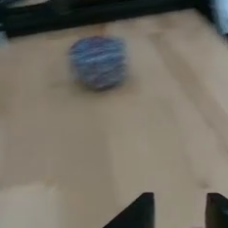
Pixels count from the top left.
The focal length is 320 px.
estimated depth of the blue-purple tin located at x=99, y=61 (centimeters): 32.9
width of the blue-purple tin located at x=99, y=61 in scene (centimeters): 6.3
